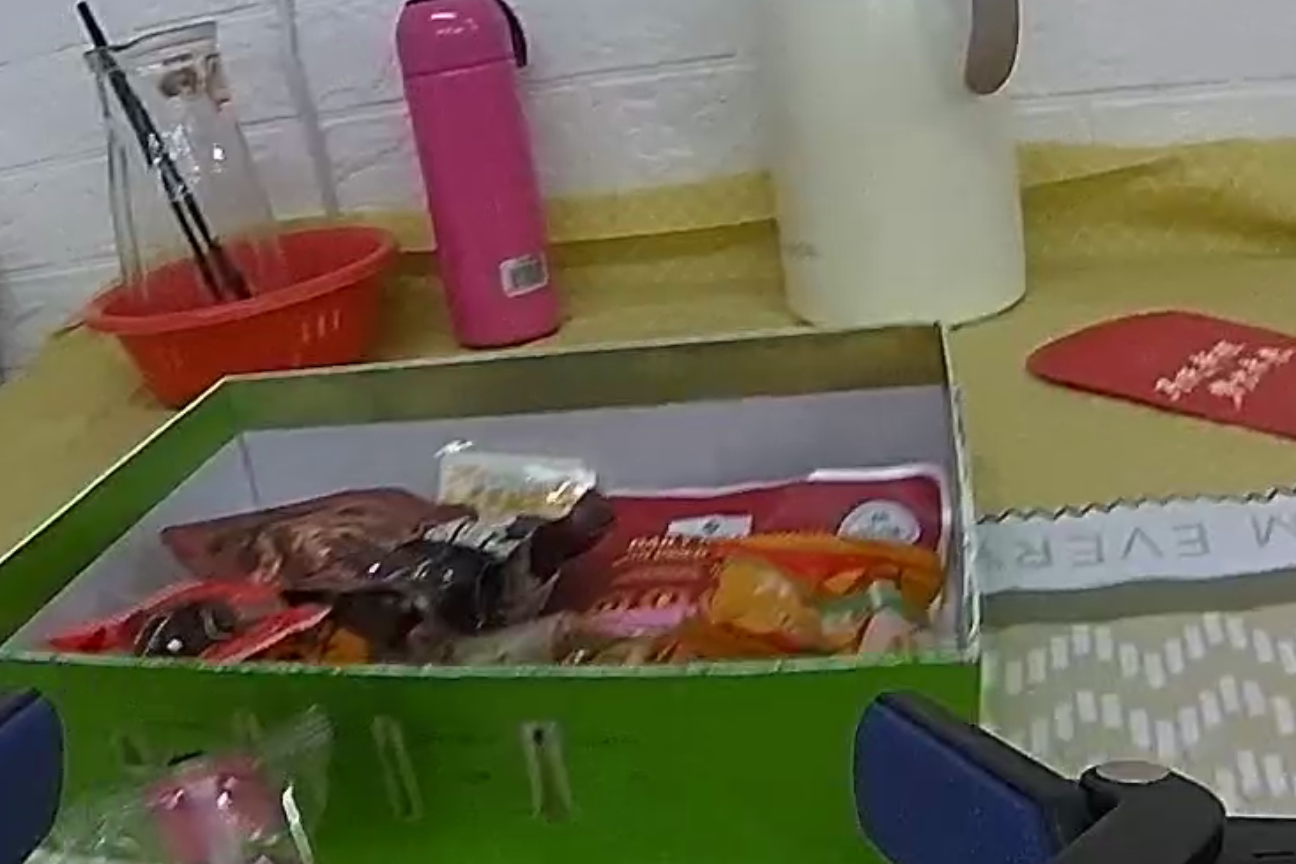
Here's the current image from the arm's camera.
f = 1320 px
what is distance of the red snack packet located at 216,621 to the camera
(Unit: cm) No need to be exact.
36 cm
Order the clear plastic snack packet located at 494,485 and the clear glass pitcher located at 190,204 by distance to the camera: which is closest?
the clear plastic snack packet
